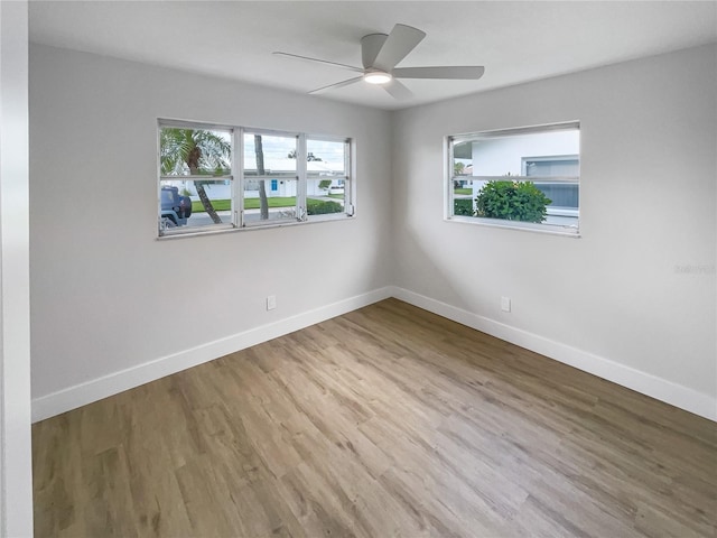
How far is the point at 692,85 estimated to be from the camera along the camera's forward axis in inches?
97.5

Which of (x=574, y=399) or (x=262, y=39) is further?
(x=574, y=399)

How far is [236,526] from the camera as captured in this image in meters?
1.80

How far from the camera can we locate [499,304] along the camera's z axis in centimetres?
386

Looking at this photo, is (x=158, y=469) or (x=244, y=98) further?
(x=244, y=98)

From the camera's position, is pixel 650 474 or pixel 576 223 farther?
pixel 576 223

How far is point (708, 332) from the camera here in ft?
8.41

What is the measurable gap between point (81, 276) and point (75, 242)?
9.4 inches

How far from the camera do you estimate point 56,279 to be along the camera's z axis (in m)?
2.58

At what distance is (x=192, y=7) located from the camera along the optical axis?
194 centimetres

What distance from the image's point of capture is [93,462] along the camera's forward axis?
221cm

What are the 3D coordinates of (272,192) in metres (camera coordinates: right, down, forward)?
(-0.86, -0.77, 3.82)

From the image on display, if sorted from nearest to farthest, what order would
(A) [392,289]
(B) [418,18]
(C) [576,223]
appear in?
(B) [418,18] → (C) [576,223] → (A) [392,289]

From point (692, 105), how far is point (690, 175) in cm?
45

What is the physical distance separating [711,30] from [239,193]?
348 centimetres

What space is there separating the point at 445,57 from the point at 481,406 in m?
2.48

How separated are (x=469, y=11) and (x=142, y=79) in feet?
7.64

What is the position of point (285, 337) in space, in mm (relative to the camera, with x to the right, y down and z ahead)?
(-753, 707, 3891)

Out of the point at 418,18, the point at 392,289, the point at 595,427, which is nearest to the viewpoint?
the point at 418,18

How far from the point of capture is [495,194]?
12.8 feet

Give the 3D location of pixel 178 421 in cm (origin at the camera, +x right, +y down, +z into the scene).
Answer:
(-122, 104, 257)

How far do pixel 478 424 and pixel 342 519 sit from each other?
1150mm

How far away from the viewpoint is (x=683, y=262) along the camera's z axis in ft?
8.59
